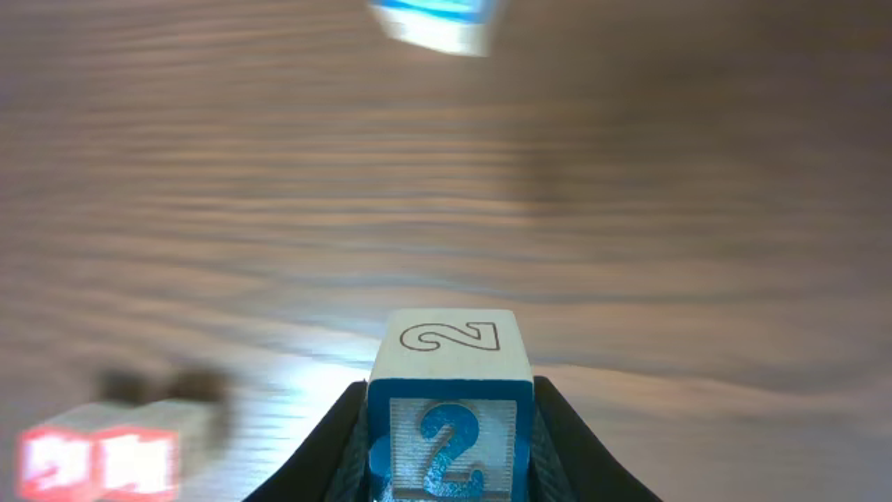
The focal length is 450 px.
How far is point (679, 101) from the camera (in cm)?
17.6
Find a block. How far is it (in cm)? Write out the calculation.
Position in the image: (450, 384)
Edges: (368, 405), (533, 405)
Size in the image = 533 − 368 = 165 px
Actual size ≈ 2.9 cm
Depth = focal length × actual size / size in the image = 450 × 2.9 / 165 = 7.9 cm
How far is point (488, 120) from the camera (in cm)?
18.7
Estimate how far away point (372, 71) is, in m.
0.193
